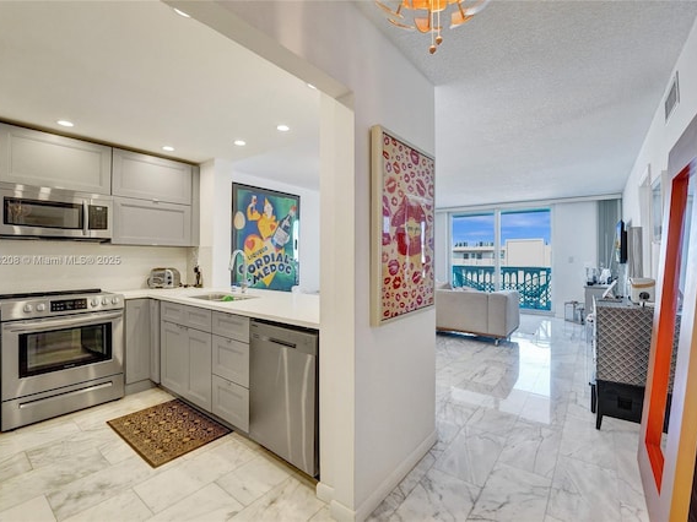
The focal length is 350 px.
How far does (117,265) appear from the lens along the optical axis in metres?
3.57

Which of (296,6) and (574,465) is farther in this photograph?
(574,465)

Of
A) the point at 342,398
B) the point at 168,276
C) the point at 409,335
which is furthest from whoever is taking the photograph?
the point at 168,276

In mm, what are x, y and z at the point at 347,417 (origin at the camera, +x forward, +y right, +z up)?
(1636, -2, -742)

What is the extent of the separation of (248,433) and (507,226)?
23.8 ft

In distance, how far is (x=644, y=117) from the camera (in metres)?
2.89

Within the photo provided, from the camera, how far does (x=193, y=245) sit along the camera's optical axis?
391 cm

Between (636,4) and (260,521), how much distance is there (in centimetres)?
302

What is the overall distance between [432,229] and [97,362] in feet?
9.65

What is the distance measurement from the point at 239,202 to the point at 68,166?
1.95 metres

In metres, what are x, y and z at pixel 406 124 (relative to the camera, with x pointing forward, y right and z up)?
(2.02, 0.34, 0.80)

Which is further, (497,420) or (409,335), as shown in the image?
(497,420)

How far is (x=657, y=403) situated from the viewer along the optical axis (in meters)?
1.94

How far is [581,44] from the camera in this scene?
6.22ft

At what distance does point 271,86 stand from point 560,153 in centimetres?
341

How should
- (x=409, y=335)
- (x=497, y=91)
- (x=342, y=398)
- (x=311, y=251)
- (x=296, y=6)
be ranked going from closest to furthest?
(x=296, y=6) → (x=342, y=398) → (x=409, y=335) → (x=497, y=91) → (x=311, y=251)

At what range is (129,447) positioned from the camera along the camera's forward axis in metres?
2.27

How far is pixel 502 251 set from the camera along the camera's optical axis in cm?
786

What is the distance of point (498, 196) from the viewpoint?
21.9 ft

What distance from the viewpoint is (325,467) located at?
178 cm

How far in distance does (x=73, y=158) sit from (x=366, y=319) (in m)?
3.09

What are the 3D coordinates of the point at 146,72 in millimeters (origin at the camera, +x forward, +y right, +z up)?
(2096, -1208, 1129)

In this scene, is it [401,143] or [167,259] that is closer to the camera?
[401,143]
